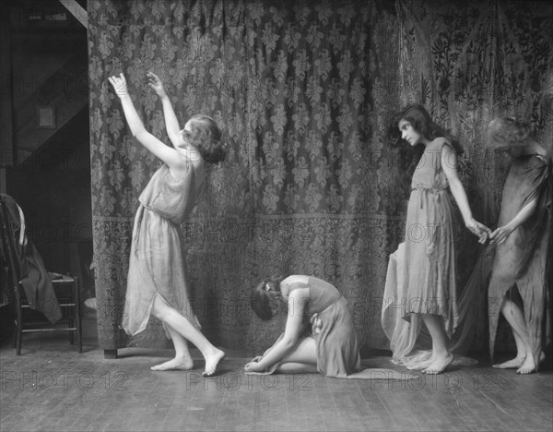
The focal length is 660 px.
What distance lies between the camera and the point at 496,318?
4.57 metres

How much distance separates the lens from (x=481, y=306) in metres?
4.79

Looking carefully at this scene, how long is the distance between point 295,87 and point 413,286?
1.64 m

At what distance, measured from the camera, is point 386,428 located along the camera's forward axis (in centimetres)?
342

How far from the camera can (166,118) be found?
462 cm

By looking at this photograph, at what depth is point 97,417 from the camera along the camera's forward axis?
3580 millimetres

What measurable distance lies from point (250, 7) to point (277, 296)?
2.08 meters

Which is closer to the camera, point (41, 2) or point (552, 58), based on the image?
point (552, 58)

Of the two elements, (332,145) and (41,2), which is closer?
(332,145)

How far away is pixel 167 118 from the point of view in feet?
15.1

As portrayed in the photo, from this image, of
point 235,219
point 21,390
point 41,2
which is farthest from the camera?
point 41,2

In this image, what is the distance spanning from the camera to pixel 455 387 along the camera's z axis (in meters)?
4.17

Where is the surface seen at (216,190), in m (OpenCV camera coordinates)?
(-0.44, -0.18, 4.81)

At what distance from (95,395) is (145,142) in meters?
1.69

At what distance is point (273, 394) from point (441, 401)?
3.27ft

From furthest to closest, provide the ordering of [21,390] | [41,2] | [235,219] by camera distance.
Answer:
[41,2], [235,219], [21,390]

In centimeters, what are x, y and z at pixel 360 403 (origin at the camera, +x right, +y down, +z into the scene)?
(49, 109, 384)

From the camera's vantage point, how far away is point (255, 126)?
15.7 ft

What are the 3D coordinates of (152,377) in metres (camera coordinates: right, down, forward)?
(-0.82, 1.07, 4.40)

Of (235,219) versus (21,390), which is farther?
(235,219)

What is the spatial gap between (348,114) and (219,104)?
0.94 meters

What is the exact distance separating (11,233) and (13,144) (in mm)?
1508

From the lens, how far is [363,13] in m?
4.79
